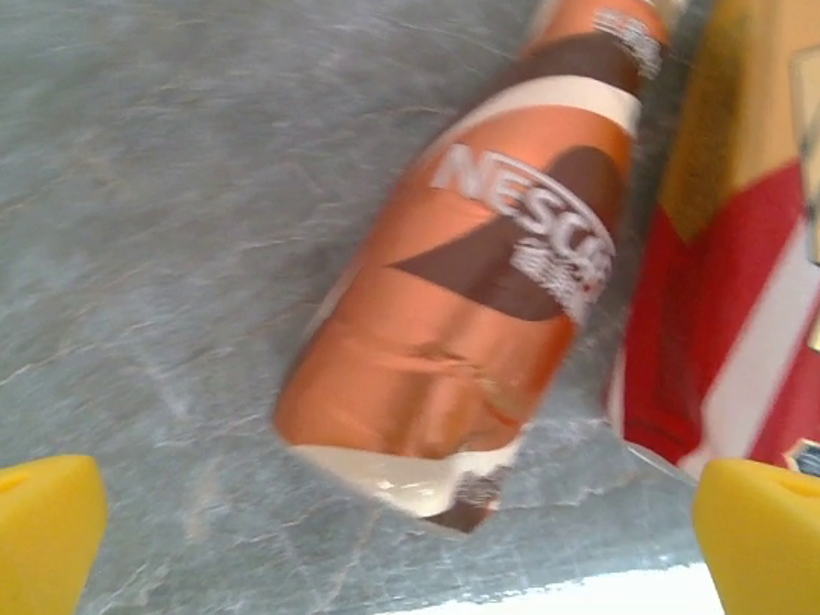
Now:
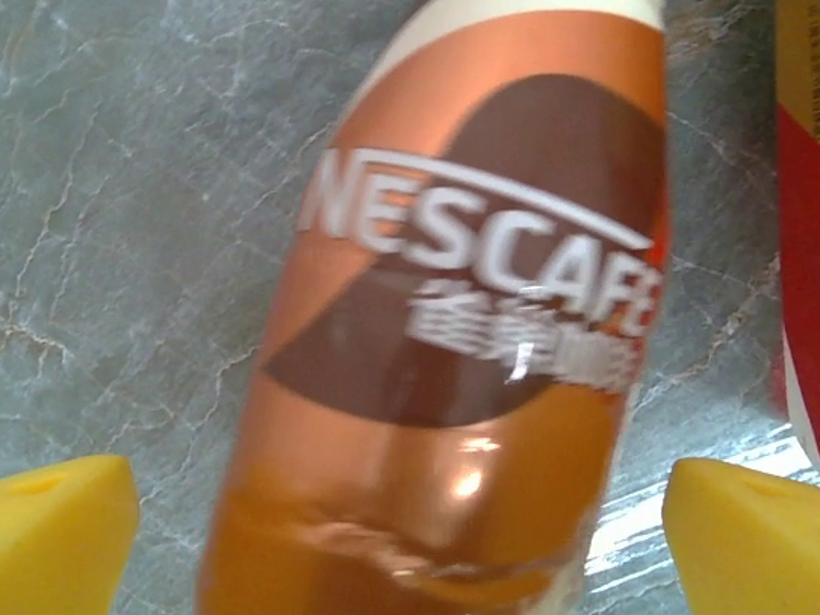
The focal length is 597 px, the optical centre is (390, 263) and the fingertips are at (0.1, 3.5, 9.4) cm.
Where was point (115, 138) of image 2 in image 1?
[232, 59]
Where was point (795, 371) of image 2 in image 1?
[623, 368]
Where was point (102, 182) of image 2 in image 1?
[209, 84]
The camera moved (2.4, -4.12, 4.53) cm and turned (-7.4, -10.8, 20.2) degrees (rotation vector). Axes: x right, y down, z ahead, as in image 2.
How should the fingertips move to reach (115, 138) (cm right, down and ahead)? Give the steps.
Match in image 1: (232, 59)
Lens distortion: small
Corrected for the turn = (232, 59) rotated by (7.4, 10.8, -20.2) degrees = (268, 30)
Parallax in x = 268 - 115 = 153 px
Pixels from centre = 268 - 390 = -122 px
Depth = (focal length × move right - pixels from centre × move ahead) / parallax = (597 × 2.4 - (-122) × 4.53) / 153 = (1432.8 - (-552.66)) / 153 = 1985.46 / 153 = 13.0 cm
Right of the camera = (x - centre x) × depth / focal length = (115 - 390) × 13.0 / 597 = -6.0 cm
Down from the camera = (y - centre y) × depth / focal length = (138 - 263) × 13.0 / 597 = -2.7 cm
From the fingertips = (right, down, depth) - fingertips = (-6.0, -2.7, 13.0) - (0.1, 3.5, 9.4) = (-6.1, -6.2, 3.6) cm
Is that point where the fingertips would close? no
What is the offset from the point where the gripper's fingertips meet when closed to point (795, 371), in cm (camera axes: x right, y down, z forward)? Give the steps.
Match in image 1: (623, 368)
Lens distortion: small
Corrected for the turn = (623, 368) rotated by (7.4, 10.8, -20.2) degrees = (772, 182)
Parallax in y = 182 - 371 = -189 px
Pixels from centre = 182 - 263 = -81 px
Depth = (focal length × move down - pixels from centre × move ahead) / parallax = (597 × (-4.12) - (-81) × 4.53) / (-189) = (-2459.64 - (-366.93)) / (-189) = -2092.71 / (-189) = 11.1 cm
Right of the camera = (x - centre x) × depth / focal length = (795 - 390) × 11.1 / 597 = 7.5 cm
Down from the camera = (y - centre y) × depth / focal length = (371 - 263) × 11.1 / 597 = 2.0 cm
From the fingertips = (right, down, depth) - fingertips = (7.5, 2.0, 11.1) - (0.1, 3.5, 9.4) = (7.4, -1.5, 1.7) cm
Is that point where the fingertips would close? no
